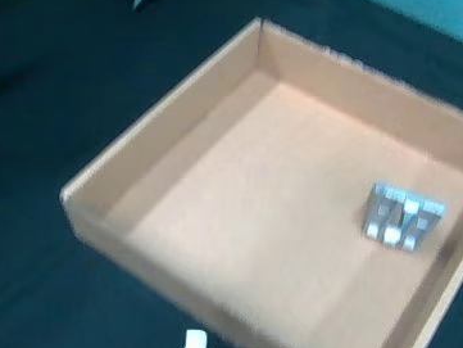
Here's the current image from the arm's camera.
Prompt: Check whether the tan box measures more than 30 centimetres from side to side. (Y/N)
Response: N

